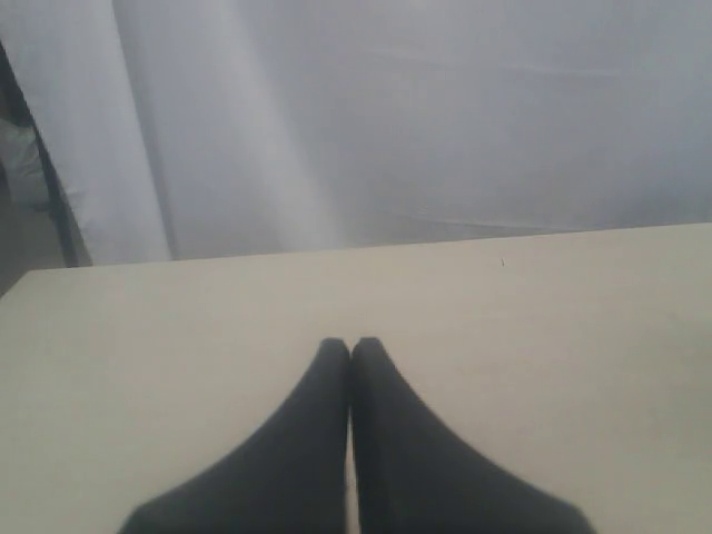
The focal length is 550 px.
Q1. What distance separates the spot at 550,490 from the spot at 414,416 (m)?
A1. about 0.365 m

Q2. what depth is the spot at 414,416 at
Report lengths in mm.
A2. about 83 mm

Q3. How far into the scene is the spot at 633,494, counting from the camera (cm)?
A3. about 38.4 cm

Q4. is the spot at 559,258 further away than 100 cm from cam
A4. no

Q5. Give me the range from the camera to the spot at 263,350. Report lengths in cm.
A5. about 56.9 cm

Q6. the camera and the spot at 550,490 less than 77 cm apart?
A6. yes

